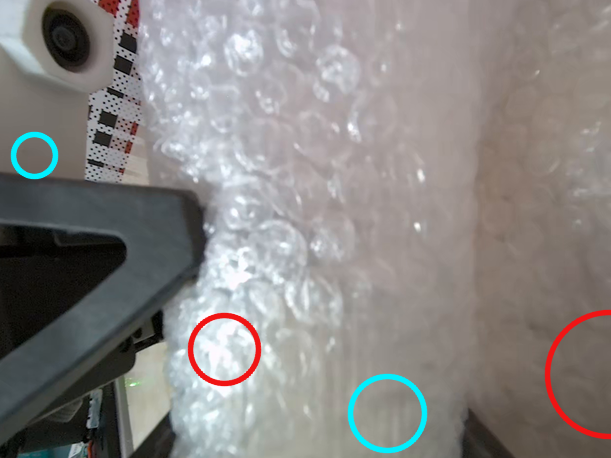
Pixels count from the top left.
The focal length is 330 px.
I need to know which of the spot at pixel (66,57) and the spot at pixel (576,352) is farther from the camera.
the spot at pixel (66,57)
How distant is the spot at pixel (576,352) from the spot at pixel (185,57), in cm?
Somewhere around 10.8 cm.
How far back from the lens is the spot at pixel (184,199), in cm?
Roughly 6.9 cm.
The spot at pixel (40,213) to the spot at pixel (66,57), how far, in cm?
8.4 cm
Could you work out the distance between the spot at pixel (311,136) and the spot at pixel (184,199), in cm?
Around 2.9 cm.
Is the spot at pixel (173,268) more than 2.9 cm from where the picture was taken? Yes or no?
yes
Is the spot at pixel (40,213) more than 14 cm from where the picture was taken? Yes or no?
no
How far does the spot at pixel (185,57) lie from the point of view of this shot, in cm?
About 6.7 cm from the camera.
